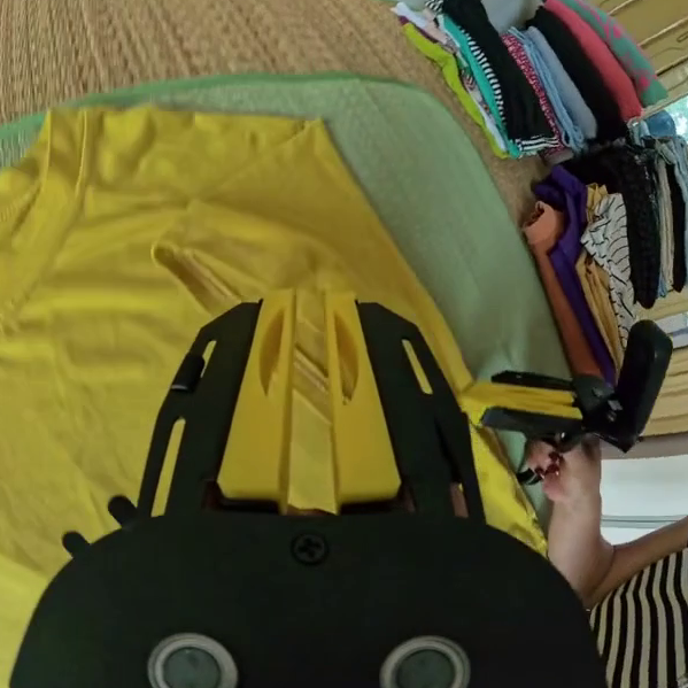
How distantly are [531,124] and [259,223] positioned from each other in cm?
42.5

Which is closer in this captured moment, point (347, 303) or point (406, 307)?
point (347, 303)

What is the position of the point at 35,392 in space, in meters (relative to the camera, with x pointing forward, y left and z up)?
(0.097, 0.130, -0.026)

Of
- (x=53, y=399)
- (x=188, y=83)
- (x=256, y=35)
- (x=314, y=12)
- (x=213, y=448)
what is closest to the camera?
(x=213, y=448)

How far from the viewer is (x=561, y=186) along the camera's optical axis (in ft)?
1.448

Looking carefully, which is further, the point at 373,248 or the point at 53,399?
the point at 373,248

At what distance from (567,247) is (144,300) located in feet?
1.477

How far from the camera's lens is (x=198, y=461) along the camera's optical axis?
0.066 meters

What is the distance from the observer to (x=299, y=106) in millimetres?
204

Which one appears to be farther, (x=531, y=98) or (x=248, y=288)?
(x=531, y=98)

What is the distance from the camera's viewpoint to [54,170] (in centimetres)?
10.2

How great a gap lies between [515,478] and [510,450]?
0.095ft

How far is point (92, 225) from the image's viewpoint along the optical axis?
0.387 feet

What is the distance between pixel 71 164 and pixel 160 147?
0.171 ft

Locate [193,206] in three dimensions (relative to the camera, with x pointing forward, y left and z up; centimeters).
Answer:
(15.0, 8.0, 7.3)

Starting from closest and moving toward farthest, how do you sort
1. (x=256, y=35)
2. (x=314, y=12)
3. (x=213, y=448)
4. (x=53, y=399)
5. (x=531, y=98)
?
(x=213, y=448), (x=53, y=399), (x=256, y=35), (x=314, y=12), (x=531, y=98)

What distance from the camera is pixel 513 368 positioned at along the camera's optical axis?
31.9cm

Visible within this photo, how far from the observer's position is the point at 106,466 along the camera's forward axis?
11.4cm

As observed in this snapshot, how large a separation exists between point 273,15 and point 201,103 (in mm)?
167

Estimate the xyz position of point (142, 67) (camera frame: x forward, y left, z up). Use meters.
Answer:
(0.133, 0.129, 0.179)

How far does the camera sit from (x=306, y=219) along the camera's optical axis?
19.0 centimetres

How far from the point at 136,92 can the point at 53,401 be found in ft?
0.603

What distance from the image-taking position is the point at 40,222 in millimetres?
101
